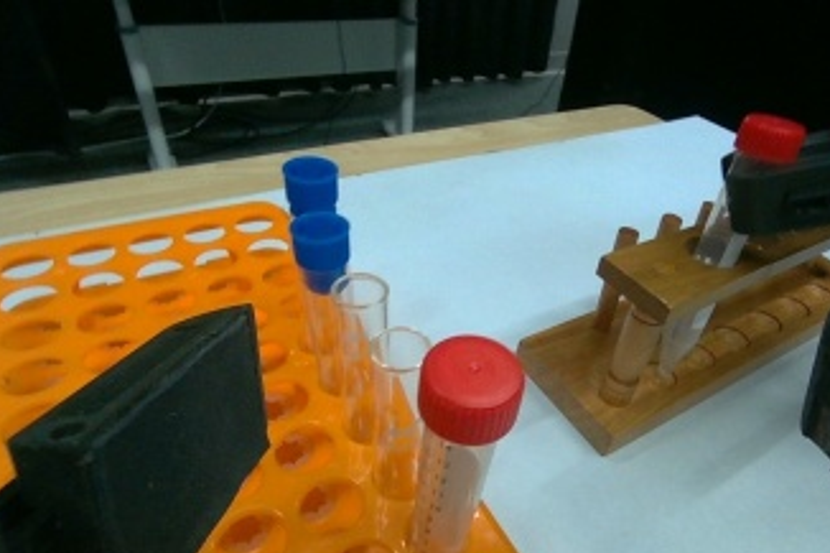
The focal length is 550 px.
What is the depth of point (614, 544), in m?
0.212
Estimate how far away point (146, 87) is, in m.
1.400
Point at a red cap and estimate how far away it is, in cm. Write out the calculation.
Position in the image: (472, 386)
Edge pixels: (471, 337), (471, 444)
Size in pixels = 444 − 337 = 107 px
Real size ≈ 2.1 cm
Depth = focal length × real size / size in pixels = 550 × 2.1 / 107 = 10.8 cm
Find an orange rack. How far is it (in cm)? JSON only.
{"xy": [82, 291], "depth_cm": 22.0}
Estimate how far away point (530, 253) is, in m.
0.359
